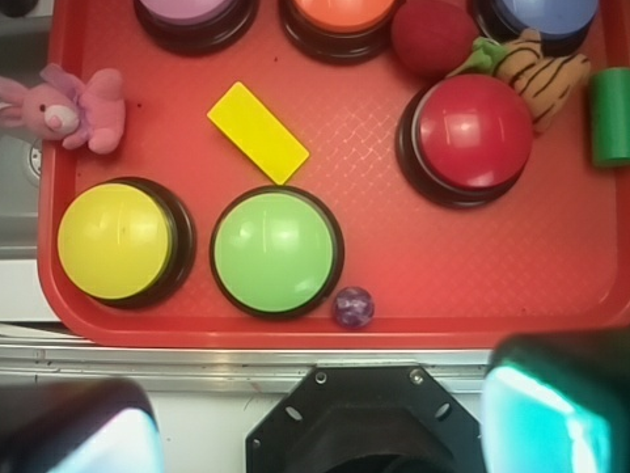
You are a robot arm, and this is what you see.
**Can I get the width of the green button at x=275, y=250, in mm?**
Approximately 79 millimetres.

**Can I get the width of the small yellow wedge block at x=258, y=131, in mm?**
Approximately 31 millimetres.

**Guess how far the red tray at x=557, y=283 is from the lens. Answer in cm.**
Approximately 28.7 centimetres.

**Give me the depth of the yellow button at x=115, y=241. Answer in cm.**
Approximately 25.5 centimetres.

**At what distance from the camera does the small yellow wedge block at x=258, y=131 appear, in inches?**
Approximately 10.8 inches.

